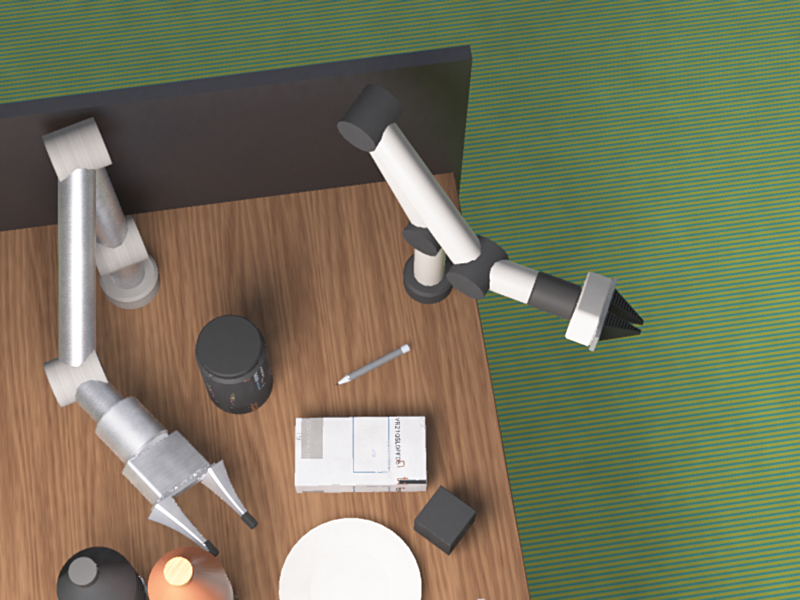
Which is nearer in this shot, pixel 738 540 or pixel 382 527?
pixel 382 527

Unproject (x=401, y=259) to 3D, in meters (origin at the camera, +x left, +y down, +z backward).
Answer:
(-0.002, -0.056, -2.102)

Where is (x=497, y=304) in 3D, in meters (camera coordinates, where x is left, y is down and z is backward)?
(-0.176, 0.008, -2.744)

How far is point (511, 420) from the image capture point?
2.664 meters

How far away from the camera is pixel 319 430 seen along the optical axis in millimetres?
1970

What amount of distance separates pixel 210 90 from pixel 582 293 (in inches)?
20.15

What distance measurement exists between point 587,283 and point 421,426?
0.315 meters

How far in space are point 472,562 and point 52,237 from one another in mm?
732

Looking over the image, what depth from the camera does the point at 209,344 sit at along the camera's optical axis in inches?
74.47

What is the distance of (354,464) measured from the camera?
1954 millimetres

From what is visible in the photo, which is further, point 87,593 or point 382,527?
point 382,527

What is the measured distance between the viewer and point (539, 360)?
2.705 m

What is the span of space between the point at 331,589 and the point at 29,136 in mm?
682

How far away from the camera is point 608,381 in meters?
2.692

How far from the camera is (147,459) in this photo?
6.078 ft

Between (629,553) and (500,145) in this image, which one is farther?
(500,145)

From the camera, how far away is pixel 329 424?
1.973m
